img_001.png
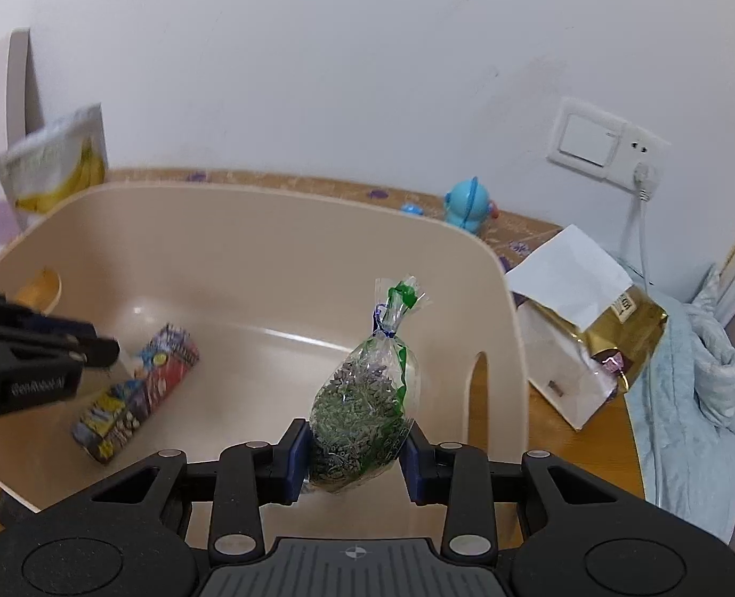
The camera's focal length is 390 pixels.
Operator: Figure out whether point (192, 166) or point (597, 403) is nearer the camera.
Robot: point (597, 403)
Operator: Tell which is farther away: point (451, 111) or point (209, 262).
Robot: point (451, 111)
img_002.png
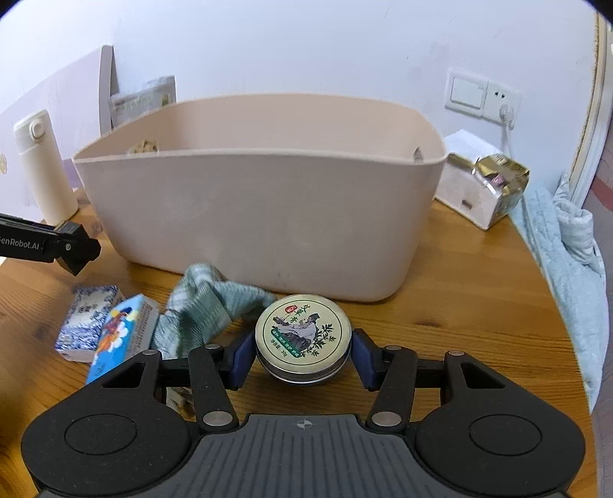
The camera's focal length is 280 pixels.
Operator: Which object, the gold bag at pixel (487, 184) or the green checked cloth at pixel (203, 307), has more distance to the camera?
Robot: gold bag
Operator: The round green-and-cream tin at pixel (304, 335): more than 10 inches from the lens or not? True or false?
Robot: False.
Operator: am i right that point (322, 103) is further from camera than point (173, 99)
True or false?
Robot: False.
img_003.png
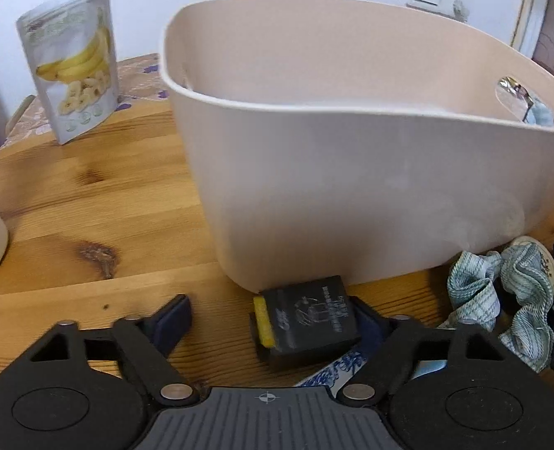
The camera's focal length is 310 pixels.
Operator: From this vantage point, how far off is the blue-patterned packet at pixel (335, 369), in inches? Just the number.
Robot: 4.7
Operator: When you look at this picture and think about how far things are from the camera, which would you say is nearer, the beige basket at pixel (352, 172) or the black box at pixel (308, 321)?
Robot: beige basket
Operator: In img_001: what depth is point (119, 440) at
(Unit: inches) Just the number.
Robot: 8.2
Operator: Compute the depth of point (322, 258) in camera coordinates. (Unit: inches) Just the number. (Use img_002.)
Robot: 6.9
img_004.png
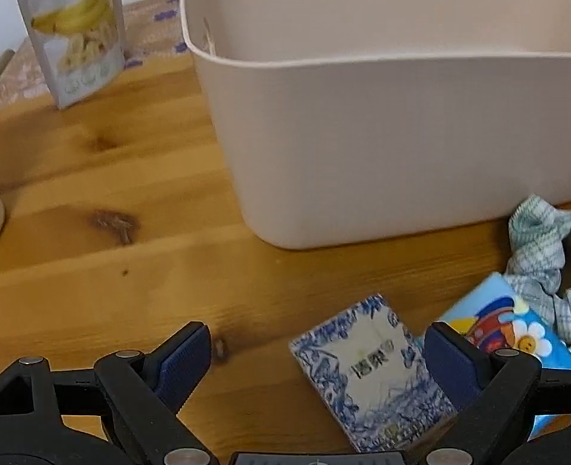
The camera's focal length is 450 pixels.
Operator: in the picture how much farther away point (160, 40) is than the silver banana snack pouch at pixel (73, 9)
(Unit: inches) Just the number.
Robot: 4.3
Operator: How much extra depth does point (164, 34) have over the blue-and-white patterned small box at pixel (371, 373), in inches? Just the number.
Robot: 10.3
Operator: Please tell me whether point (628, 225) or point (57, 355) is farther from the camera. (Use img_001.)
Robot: point (628, 225)
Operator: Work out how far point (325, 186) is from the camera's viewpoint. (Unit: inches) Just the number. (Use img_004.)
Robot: 7.3
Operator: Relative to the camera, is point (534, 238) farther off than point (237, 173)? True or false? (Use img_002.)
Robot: True.
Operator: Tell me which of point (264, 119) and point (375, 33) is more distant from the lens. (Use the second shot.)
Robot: point (375, 33)
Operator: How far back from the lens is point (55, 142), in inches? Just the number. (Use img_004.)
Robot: 12.8
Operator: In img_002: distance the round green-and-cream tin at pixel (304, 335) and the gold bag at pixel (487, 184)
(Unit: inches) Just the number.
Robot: 11.1
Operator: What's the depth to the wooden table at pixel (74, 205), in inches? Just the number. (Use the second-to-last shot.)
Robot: 8.1
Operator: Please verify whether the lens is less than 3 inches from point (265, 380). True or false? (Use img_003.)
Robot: False.
